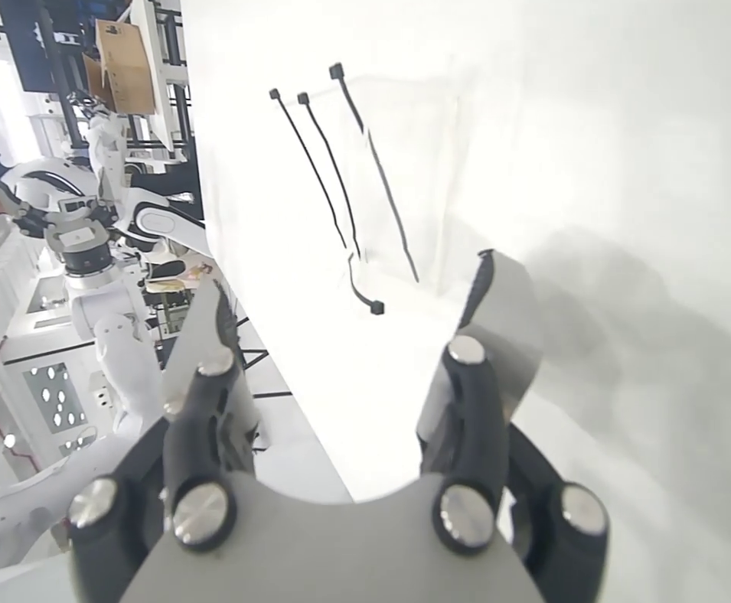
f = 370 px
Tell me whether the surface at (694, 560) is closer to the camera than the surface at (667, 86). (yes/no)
no

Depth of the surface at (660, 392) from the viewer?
approximately 10.5 centimeters

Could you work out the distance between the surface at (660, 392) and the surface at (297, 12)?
approximately 27.4 centimeters

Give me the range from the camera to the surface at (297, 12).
approximately 21.3 centimeters

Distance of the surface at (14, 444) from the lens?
approximately 494.4 centimeters

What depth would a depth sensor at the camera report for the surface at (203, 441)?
approximately 6.9 centimeters

